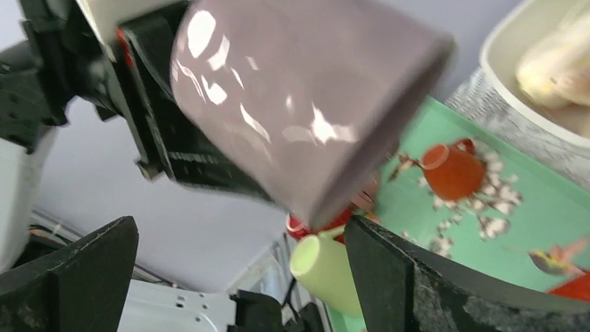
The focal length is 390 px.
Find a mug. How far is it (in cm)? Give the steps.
Position in the image: (451, 165)
Endpoints: (441, 145), (467, 197)
Apparent size = sqrt((467 - 441)^2 + (197 - 145)^2) = 58 px
True size: about 7.0 cm
Depth = focal length * true size / apparent size = 390 * 7.0 / 58 = 47.1 cm
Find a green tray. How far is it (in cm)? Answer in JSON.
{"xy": [498, 232], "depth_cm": 40.8}
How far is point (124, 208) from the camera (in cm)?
75.1
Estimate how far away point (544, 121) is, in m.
0.348
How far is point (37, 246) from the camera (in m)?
0.429
